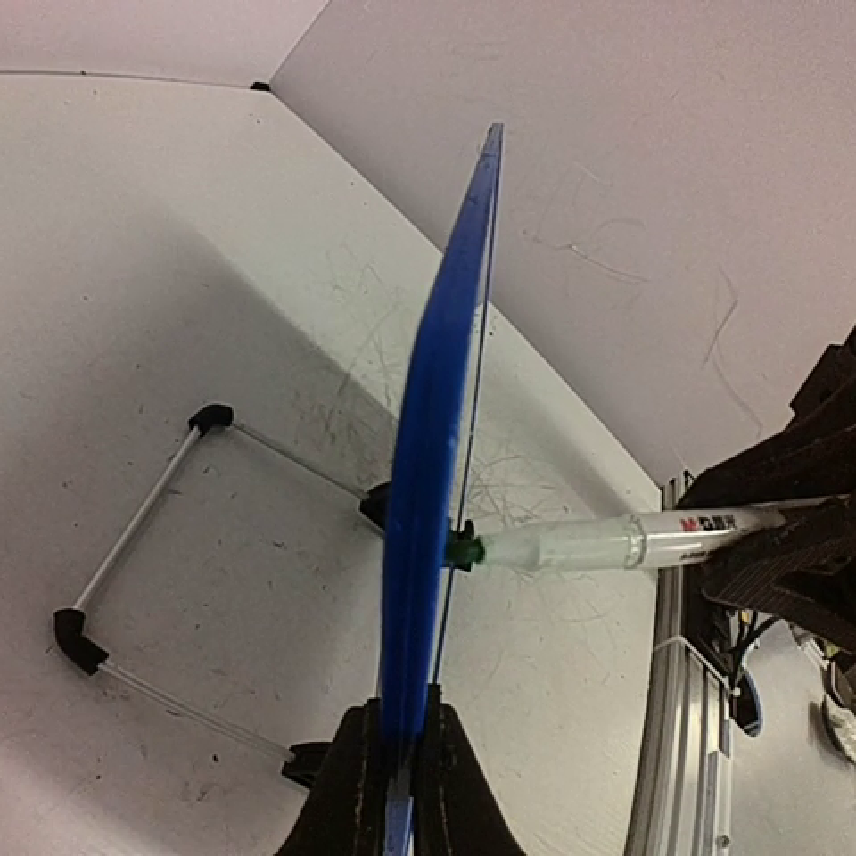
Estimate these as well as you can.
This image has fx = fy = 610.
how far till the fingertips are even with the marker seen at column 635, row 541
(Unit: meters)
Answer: 0.017 meters
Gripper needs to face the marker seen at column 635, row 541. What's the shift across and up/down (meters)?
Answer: Right 0.039 meters, up 0.025 meters
